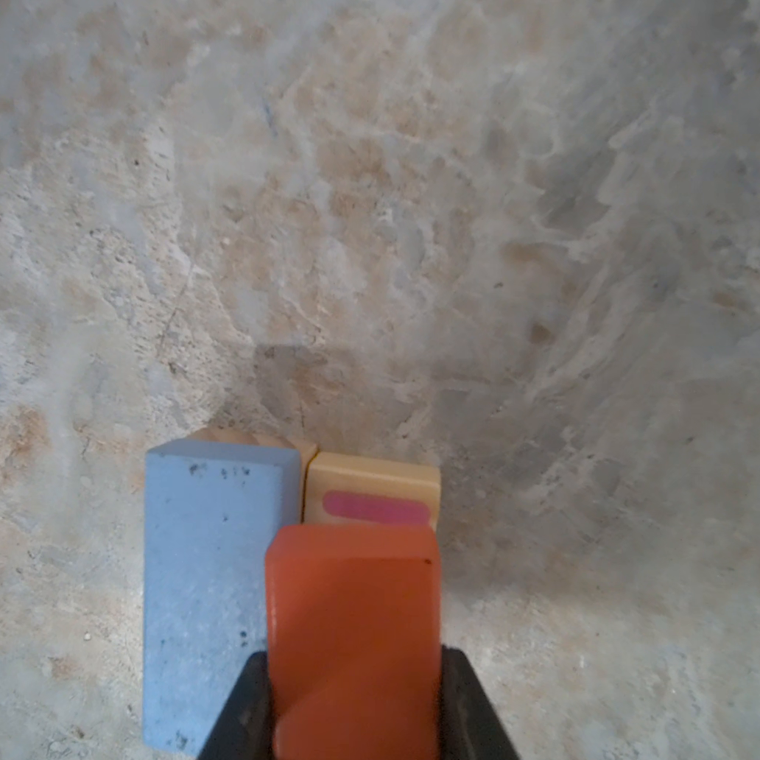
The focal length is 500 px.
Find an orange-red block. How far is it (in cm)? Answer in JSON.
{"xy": [352, 579], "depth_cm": 8.4}
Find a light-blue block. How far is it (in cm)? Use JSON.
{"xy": [219, 490], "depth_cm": 9.9}
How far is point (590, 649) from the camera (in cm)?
12.2
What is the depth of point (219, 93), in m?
0.117
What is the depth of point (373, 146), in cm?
11.5
